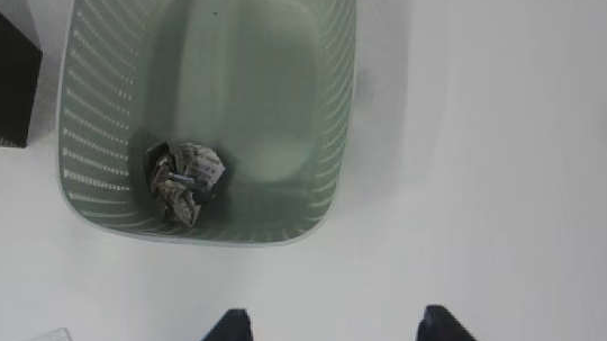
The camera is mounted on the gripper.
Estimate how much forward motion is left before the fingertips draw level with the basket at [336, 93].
Approximately 0.266 m.
